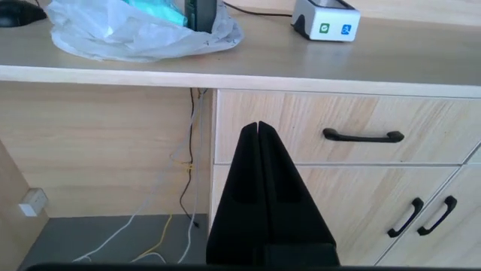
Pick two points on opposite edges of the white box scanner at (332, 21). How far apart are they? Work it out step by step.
True span ≈ 13.0 cm
Edge pixels: (291, 21), (358, 21)
Span in the image = 358 - 291 = 67 px
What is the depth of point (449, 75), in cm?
34.9
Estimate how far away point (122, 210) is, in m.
1.14
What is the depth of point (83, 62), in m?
0.32
